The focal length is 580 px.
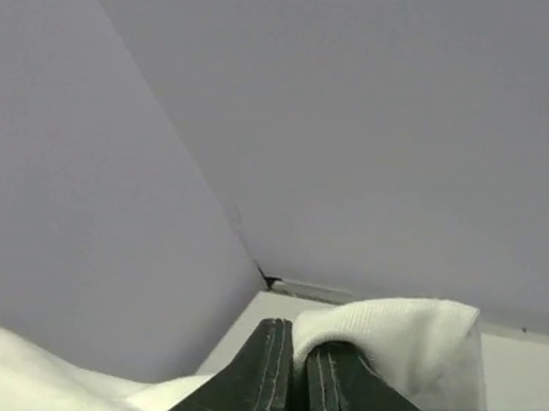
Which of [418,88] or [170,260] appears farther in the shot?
[170,260]

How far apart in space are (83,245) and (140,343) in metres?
0.203

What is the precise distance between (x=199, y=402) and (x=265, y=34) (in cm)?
66.5

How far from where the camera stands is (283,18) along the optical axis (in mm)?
674

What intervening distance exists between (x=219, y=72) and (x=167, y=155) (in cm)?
23.5

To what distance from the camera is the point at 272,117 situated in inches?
31.75

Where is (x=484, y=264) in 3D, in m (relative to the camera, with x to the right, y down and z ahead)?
(0.285, 0.080, 0.765)

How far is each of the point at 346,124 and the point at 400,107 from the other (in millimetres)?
88

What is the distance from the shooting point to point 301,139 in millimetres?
804

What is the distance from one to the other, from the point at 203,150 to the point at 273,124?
185 mm

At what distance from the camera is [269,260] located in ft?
3.588

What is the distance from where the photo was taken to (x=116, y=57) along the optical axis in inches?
35.64

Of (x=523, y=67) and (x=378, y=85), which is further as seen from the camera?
(x=378, y=85)

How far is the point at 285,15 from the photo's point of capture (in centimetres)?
67.0

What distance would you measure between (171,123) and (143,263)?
0.237m

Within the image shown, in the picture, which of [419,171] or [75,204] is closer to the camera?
[419,171]

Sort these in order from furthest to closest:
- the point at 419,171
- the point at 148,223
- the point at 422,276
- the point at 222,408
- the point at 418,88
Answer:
the point at 148,223 → the point at 422,276 → the point at 419,171 → the point at 418,88 → the point at 222,408

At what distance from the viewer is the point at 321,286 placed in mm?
1016

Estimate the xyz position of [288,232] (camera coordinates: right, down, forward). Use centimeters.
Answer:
(2.5, 4.7, 99.0)

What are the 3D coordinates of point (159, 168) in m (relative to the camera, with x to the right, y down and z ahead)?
(-0.191, -0.062, 0.980)

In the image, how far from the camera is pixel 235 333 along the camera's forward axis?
1013 millimetres

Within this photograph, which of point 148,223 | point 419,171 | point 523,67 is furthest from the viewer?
point 148,223

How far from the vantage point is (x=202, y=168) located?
3.284ft
